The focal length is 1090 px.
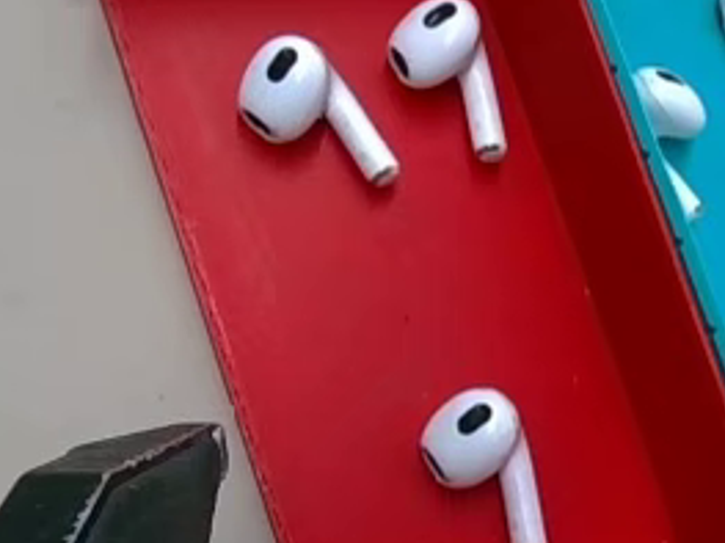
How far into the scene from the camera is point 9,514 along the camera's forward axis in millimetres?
73

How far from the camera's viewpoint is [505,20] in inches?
8.14

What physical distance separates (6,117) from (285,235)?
0.160ft

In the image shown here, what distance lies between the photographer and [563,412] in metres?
0.19

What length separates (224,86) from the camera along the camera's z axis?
0.20 metres

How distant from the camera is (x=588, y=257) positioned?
0.20 m

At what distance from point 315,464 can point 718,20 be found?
4.89 inches

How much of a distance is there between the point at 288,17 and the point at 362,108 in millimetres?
21

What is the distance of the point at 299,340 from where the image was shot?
0.603 feet

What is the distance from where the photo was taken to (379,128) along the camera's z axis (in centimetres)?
19.9

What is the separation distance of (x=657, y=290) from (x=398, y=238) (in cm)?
4.6

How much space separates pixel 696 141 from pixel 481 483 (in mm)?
82

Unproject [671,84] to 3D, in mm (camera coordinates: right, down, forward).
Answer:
(58, -35, 204)

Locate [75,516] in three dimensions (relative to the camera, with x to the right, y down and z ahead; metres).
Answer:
(-0.019, 0.016, 0.072)

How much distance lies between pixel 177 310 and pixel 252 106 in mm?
36

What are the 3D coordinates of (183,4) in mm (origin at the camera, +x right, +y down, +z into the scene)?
(-30, -45, 198)

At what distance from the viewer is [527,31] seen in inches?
7.93

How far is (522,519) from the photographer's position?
0.18 metres
